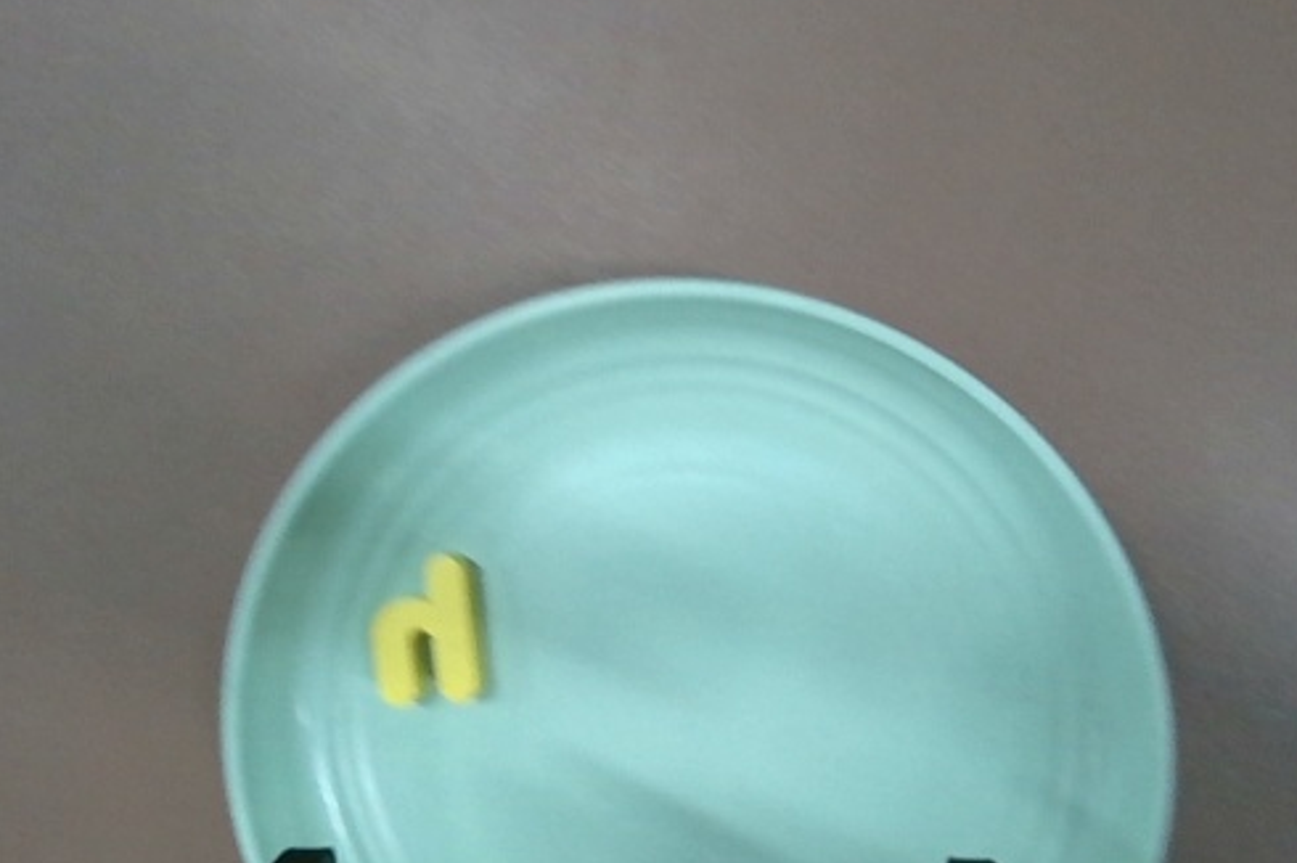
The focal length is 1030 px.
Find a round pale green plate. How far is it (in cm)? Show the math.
Location: (1020, 668)
Edges: (221, 712), (1171, 712)
Size in the image = 1171 − 221 = 950 px
Physical size ≈ 19.8 cm
Depth = focal length × physical size / size in the image = 1030 × 19.8 / 950 = 21.5 cm
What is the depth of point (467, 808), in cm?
24.3
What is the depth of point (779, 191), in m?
0.223
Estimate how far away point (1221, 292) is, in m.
0.217
